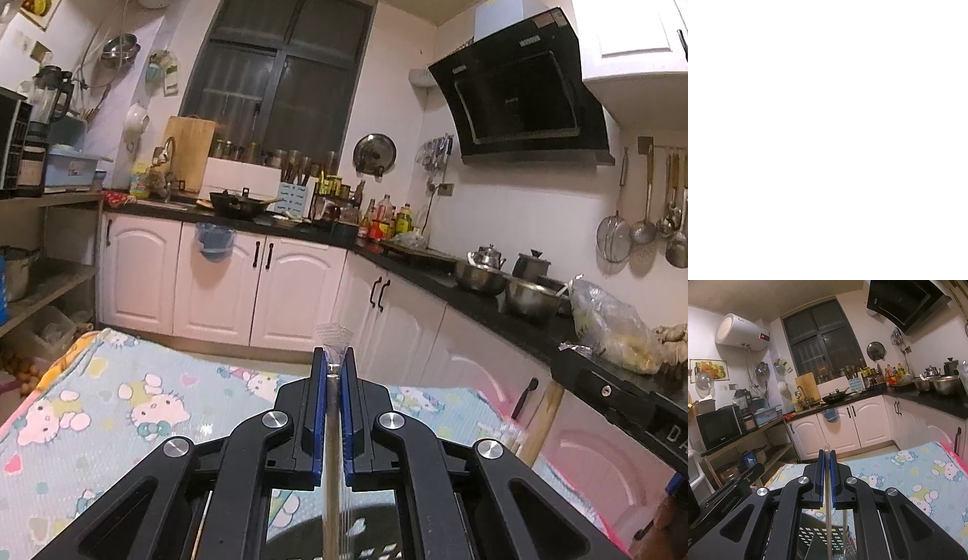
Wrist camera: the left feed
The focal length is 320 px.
**Question:** From where this photo was taken, how far away is the crowded black counter @ column 486, row 306?
**Answer:** About 70 cm

**Question:** Give the depth of the cartoon-cat cloth @ column 102, row 418 relative to the camera.
**Answer:** About 28 cm

**Question:** Quick one: depth of point column 174, row 346?
**Answer:** About 147 cm

**Question:** Who's farther from the camera here, point column 121, row 162 or point column 327, row 94?
**Answer:** Point column 327, row 94

